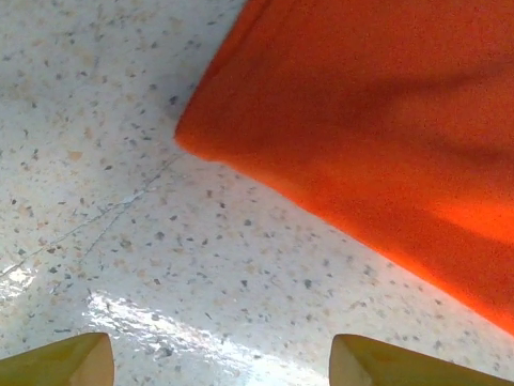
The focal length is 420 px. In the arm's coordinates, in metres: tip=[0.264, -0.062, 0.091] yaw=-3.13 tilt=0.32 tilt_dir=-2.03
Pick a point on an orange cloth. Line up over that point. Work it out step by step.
Orange cloth: at (378, 83)
Spot straight below the gripper: (191, 251)
Gap right in the picture ≈ 0.074 m
Gap up in the picture ≈ 0.067 m
Picture right, in the arm's axes = (cos(yaw), sin(yaw)) = (cos(-3.13), sin(-3.13)) = (-1.000, -0.012)
Picture up, in the arm's axes = (-sin(yaw), cos(yaw)) = (0.012, -1.000)
Move = gap right × picture right + gap up × picture up = 0.074 × (-1.000, -0.012) + 0.067 × (0.012, -1.000) = (-0.073, -0.068) m
New position = tip + move = (0.264, -0.062) + (-0.073, -0.068) = (0.191, -0.130) m
Distance to move = √((-0.073)² + (-0.068)²) = 0.100 m
Already lined up (within 0.02 m)? 0.100 ≥ 0.02, so no
